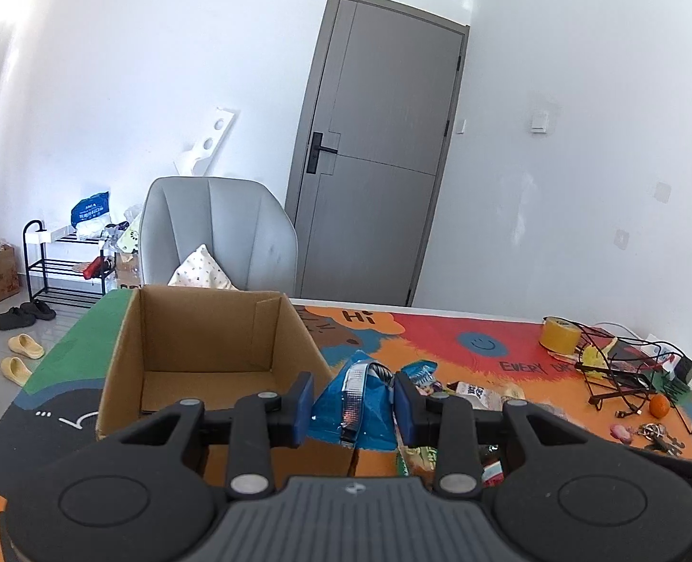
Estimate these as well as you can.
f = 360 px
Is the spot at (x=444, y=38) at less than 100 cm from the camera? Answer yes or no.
No

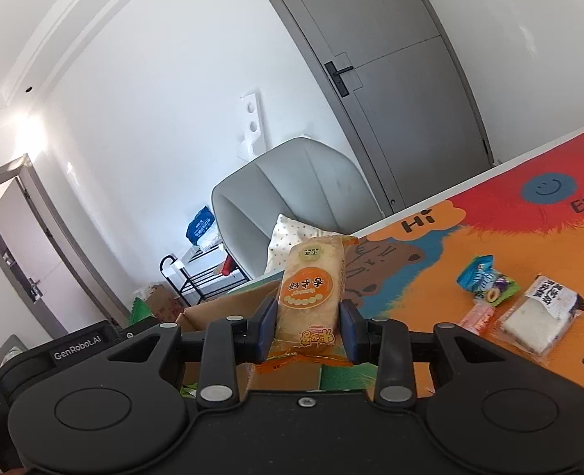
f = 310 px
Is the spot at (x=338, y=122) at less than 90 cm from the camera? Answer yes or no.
No

